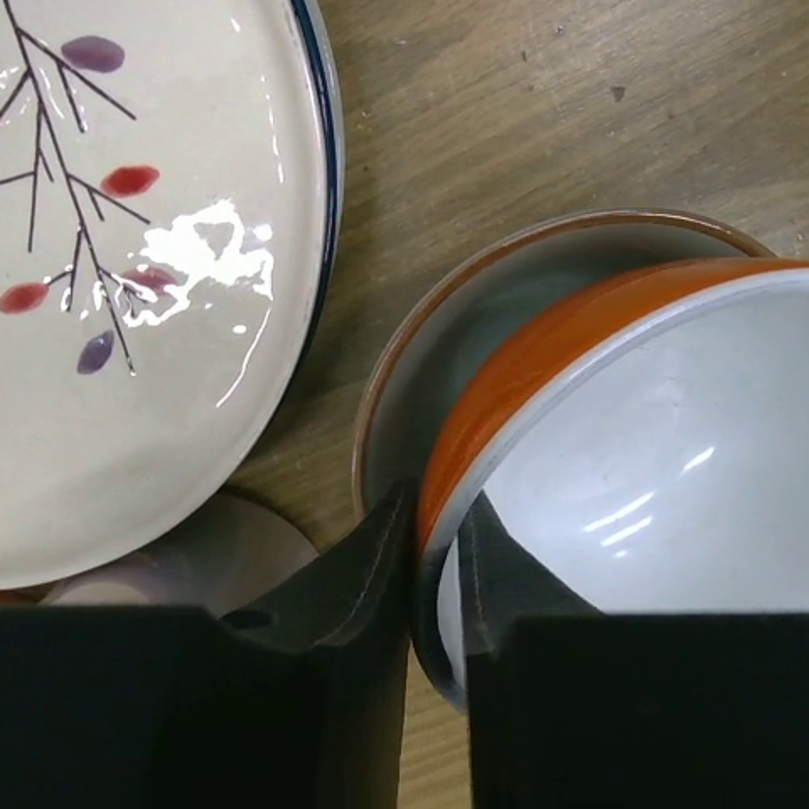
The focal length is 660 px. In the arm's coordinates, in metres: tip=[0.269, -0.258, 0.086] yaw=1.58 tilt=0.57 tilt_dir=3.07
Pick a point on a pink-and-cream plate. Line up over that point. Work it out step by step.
Pink-and-cream plate: pixel (108, 287)
Spot straight below the gripper: (437, 495)
Error right in the picture ≈ -0.078 m
Error up in the picture ≈ 0.044 m
Picture right, in the arm's axes = (cos(yaw), sin(yaw)) = (cos(1.58), sin(1.58)) = (-0.009, 1.000)
Picture up, in the arm's axes = (-sin(yaw), cos(yaw)) = (-1.000, -0.009)
Move = error right × picture right + error up × picture up = -0.078 × (-0.009, 1.000) + 0.044 × (-1.000, -0.009) = (-0.043, -0.078) m
Goal = tip + move = (0.269, -0.258) + (-0.043, -0.078) = (0.226, -0.336) m
Distance to move = √((-0.043)² + (-0.078)²) = 0.089 m
Lined up before the move (within 0.02 m)? 0.089 ≥ 0.02, so no
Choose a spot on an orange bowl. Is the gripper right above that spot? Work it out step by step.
Orange bowl: pixel (715, 439)
Spot straight below the gripper: (437, 495)
Error right in the picture ≈ 0.070 m
Error up in the picture ≈ 0.006 m
Picture right, in the arm's axes = (cos(yaw), sin(yaw)) = (cos(1.58), sin(1.58)) = (-0.009, 1.000)
Picture up, in the arm's axes = (-sin(yaw), cos(yaw)) = (-1.000, -0.009)
Move = error right × picture right + error up × picture up = 0.070 × (-0.009, 1.000) + 0.006 × (-1.000, -0.009) = (-0.007, 0.070) m
Goal = tip + move = (0.269, -0.258) + (-0.007, 0.070) = (0.262, -0.188) m
Distance to move = √((-0.007)² + 0.070²) = 0.070 m
Lined up (within 0.02 m)? 0.070 ≥ 0.02, so no
